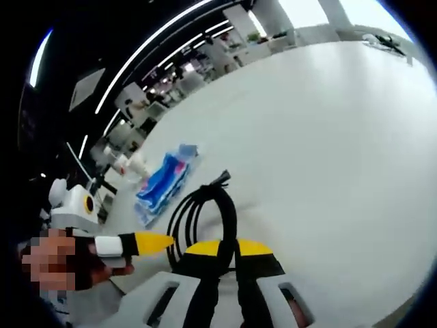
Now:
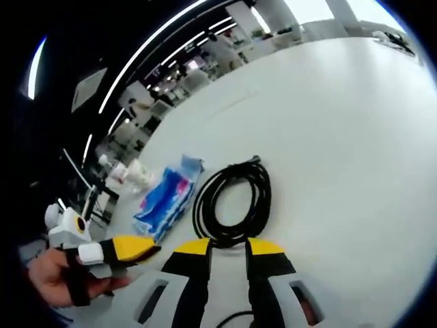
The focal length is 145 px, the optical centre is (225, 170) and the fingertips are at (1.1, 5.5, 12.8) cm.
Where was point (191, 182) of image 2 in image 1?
[187, 163]
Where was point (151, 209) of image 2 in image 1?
[152, 188]
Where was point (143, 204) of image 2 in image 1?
[144, 187]
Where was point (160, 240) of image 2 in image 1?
[158, 214]
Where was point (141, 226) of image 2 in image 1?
[142, 203]
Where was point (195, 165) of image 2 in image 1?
[191, 150]
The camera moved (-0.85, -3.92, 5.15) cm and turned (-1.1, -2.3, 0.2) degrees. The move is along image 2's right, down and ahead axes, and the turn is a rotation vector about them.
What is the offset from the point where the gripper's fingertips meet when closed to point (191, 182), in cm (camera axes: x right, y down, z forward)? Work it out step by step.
Same point in image 1: (187, 163)
Lens distortion: small
Corrected for the turn = (187, 163) rotated by (1.1, 2.3, -0.2) degrees = (193, 160)
Disparity in y = 160 − 182 = -22 px
Pixels from centre = 160 − 170 = -10 px
Depth = (focal length × move down − pixels from centre × move ahead) / disparity = (145 × (-3.92) − (-10) × 5.15) / (-22) = (-568.4 − (-51.5)) / (-22) = -516.9 / (-22) = 23.5 cm
Right of the camera = (x − centre x) × depth / focal length = (191 − 225) × 23.5 / 145 = -5.5 cm
Down from the camera = (y − centre y) × depth / focal length = (182 − 170) × 23.5 / 145 = 1.9 cm
Offset = (right, down, depth) − fingertips = (-5.5, 1.9, 23.5) − (1.1, 5.5, 12.8) = (-6.6, -3.6, 10.7) cm
Between the fingers? no
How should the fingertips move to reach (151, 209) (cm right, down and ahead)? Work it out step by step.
Same point in image 1: (152, 188)
Lens distortion: too large to triangulate
Depth ≈ 23.6 cm
Right of the camera ≈ -13.6 cm
Down from the camera ≈ 7.2 cm
Offset = (right, down, depth) − fingertips = (-13.6, 7.2, 23.6) − (1.1, 5.5, 12.8) = (-14.7, 1.7, 10.8) cm
Between the fingers? no
